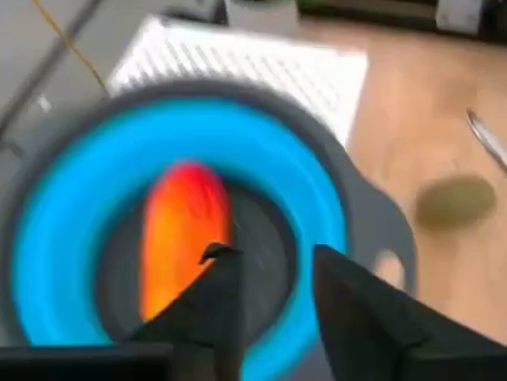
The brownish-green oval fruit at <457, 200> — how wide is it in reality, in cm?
4.8

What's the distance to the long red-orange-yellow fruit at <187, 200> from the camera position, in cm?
24.4

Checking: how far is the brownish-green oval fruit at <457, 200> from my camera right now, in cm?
38.9

